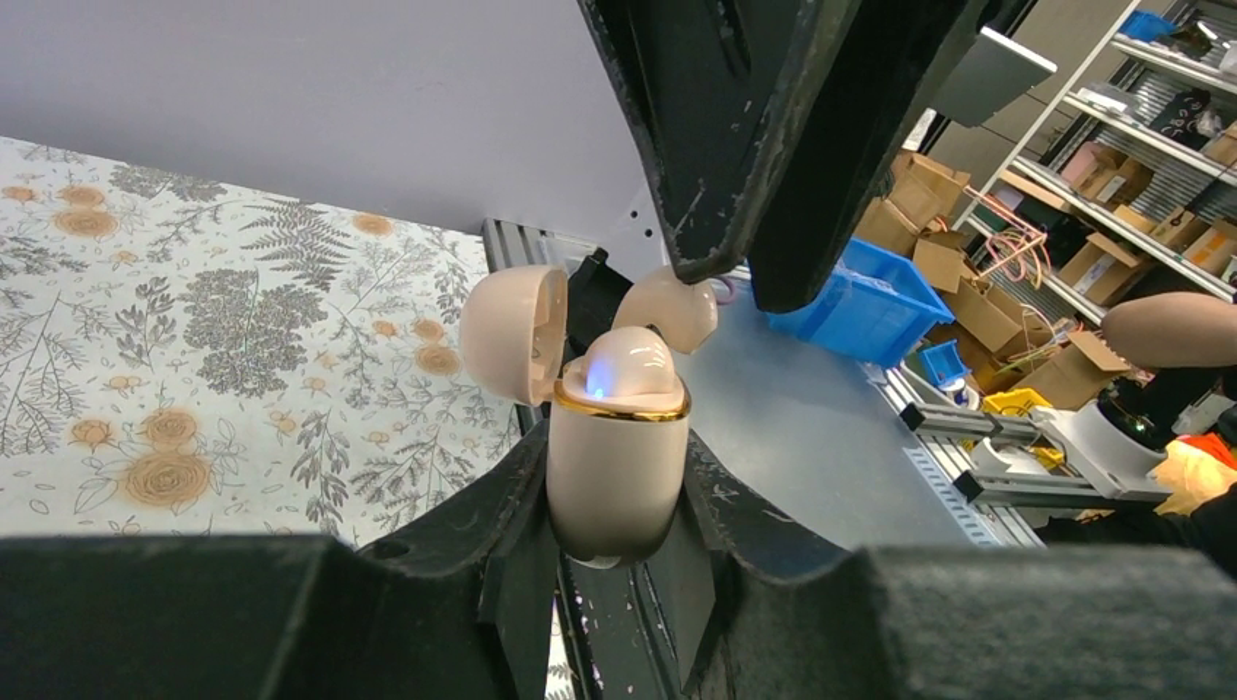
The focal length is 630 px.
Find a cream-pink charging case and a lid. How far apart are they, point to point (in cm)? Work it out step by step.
Cream-pink charging case: pixel (616, 455), depth ~ 9.0 cm
Lid: pixel (512, 314), depth ~ 10.2 cm
Difference in the image plane ~ 2.7 cm
Depth difference = 10.2 - 9.0 = 1.2 cm
Straight-line distance = sqrt(difference in the image plane**2 + depth difference**2) = sqrt(2.7**2 + 1.2**2) = 3.0 cm
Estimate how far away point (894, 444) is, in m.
0.748
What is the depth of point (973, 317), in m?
3.339
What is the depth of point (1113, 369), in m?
2.700
